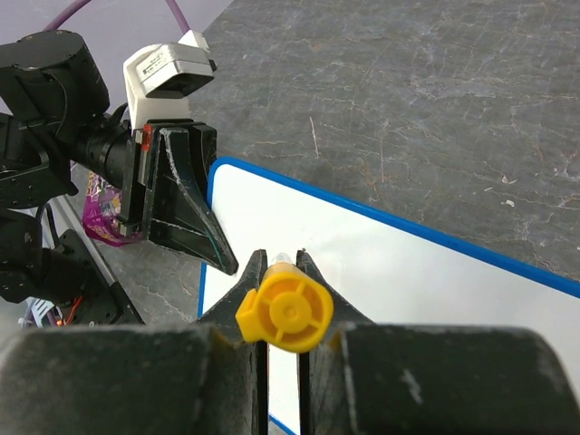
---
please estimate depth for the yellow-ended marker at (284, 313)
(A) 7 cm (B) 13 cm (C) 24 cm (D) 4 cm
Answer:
A
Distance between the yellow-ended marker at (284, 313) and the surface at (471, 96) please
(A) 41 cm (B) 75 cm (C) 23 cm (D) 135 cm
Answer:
A
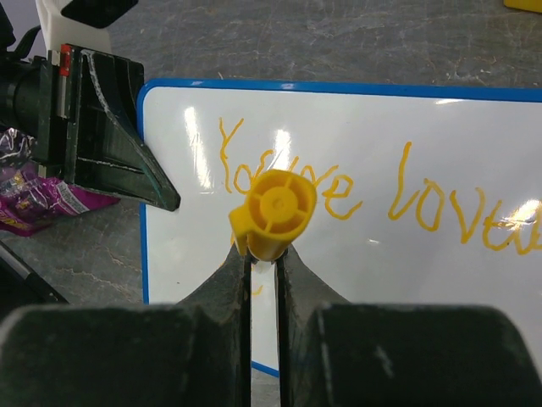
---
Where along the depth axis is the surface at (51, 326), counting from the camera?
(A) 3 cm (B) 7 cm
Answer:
A
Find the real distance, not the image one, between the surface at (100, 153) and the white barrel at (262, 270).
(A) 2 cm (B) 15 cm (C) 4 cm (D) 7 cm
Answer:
B
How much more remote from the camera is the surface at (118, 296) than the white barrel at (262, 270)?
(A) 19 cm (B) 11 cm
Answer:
B
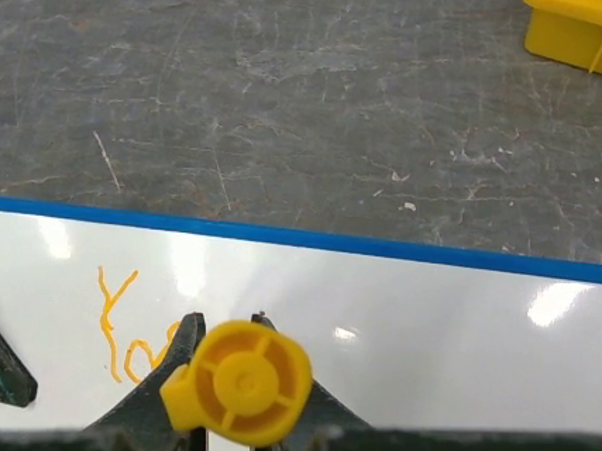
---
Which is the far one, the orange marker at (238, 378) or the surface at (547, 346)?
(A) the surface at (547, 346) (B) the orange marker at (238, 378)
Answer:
A
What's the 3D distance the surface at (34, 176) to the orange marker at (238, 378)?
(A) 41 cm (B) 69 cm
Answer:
A
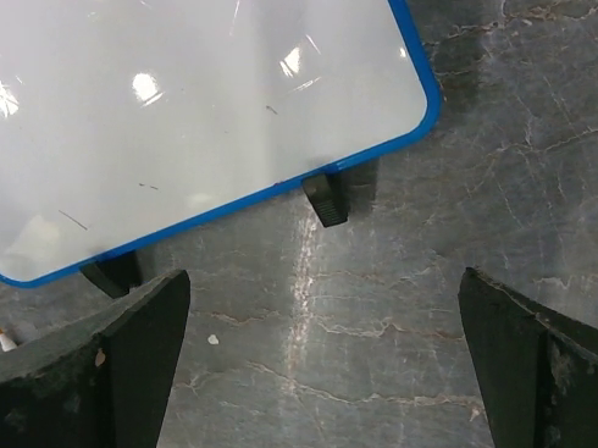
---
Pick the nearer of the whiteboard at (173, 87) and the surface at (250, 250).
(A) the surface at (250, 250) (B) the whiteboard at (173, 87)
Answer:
B
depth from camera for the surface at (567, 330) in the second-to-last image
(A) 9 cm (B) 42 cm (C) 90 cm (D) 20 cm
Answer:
D
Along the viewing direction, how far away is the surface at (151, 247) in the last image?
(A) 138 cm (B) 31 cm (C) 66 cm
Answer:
B
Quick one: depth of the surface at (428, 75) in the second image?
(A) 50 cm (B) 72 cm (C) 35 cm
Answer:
C
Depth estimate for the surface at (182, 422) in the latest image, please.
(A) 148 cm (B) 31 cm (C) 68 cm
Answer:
B
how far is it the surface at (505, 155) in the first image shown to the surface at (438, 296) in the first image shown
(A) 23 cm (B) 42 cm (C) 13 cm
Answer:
A
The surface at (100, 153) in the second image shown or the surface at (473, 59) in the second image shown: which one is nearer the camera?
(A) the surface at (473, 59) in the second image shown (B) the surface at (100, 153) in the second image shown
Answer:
B
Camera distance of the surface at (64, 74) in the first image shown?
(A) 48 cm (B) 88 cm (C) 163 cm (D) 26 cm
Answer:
D
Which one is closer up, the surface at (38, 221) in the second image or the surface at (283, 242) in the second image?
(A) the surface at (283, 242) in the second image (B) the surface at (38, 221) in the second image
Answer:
A
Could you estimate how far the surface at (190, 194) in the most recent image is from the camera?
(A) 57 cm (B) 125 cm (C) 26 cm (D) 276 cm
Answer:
C
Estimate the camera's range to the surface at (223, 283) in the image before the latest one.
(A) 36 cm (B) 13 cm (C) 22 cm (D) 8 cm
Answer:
C
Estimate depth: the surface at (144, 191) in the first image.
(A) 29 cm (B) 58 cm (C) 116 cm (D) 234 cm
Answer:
A
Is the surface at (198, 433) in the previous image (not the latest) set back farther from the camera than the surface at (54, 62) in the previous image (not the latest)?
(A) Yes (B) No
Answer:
B
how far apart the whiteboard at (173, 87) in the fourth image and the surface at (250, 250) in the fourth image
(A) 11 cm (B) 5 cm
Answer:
A
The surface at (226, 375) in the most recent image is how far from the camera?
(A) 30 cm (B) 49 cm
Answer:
A
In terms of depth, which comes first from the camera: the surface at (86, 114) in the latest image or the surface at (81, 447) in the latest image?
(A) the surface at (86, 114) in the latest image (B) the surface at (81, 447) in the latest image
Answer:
B
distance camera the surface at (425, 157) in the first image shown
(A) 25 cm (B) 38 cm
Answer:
B
